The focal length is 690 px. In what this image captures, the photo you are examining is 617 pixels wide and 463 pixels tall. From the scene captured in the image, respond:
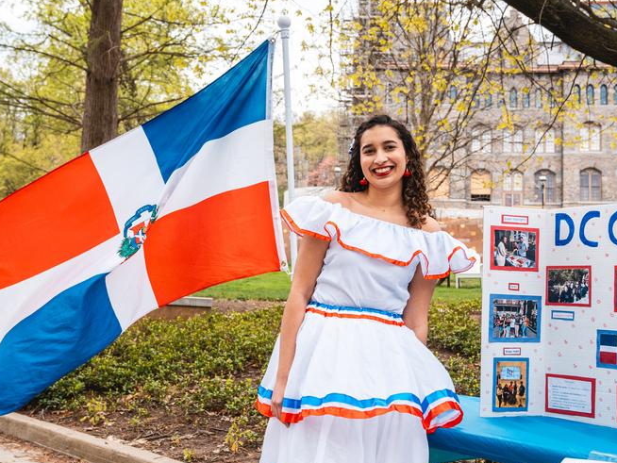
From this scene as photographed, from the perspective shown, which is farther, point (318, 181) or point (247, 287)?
point (318, 181)

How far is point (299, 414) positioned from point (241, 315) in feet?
30.8

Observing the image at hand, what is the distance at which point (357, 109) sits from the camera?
53.0ft

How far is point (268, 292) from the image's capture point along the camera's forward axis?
1931 centimetres

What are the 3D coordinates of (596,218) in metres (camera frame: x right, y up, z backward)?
(1.13, 0.05, -2.66)

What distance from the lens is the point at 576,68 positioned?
405 inches

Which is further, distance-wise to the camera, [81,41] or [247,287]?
[247,287]

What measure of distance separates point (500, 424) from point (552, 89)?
347 inches

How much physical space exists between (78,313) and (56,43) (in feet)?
61.7

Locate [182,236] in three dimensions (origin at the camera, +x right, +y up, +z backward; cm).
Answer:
(-85, -3, -466)

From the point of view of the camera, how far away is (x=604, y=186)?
181 feet

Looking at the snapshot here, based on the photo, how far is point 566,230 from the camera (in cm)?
277

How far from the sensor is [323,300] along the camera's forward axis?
2873mm

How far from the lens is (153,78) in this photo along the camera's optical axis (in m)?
16.8

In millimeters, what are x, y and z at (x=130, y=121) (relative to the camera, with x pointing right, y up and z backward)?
(-4239, 2628, -16547)

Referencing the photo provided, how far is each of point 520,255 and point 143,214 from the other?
2.70m

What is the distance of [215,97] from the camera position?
187 inches

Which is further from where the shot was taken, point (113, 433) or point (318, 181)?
point (318, 181)

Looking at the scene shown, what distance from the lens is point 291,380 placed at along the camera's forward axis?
8.92 ft

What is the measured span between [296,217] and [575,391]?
1324mm

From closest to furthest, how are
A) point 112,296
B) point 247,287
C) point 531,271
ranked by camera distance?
1. point 531,271
2. point 112,296
3. point 247,287

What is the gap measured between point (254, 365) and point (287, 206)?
5.54 m

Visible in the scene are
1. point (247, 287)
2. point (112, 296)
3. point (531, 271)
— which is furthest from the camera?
point (247, 287)
